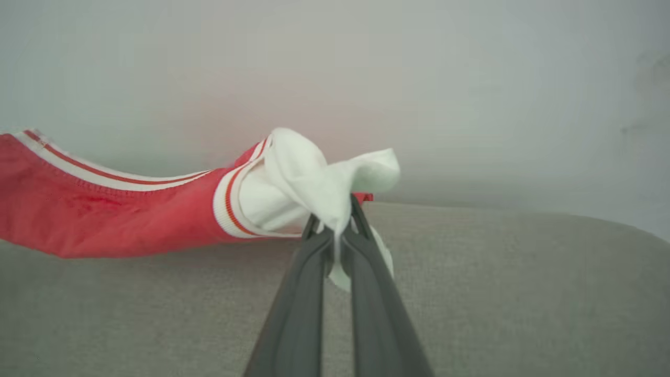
For this image, determine the depth of the spot at pixel 177,74.
A. 7.9 cm
B. 36.6 cm
C. 17.0 cm
D. 78.7 cm
=> B.
How far from the camera would you say the spot at pixel 429,76 is?
A. 33.4 cm
B. 61.7 cm
C. 18.1 cm
D. 114.0 cm
=> A.
How far from the camera would you say the spot at pixel 398,115 is?
A. 80.9 cm
B. 37.9 cm
C. 8.3 cm
D. 17.8 cm
=> B.
What's the difference between how far the spot at pixel 484,108 is and how far the spot at pixel 565,315 is from the camera?
A. 62.5 cm
B. 30.9 cm
C. 15.3 cm
D. 7.6 cm
=> C.
Say whether the spot at pixel 479,191 is located less than 30 cm from the camera that shot this.
A. No
B. Yes
=> A.
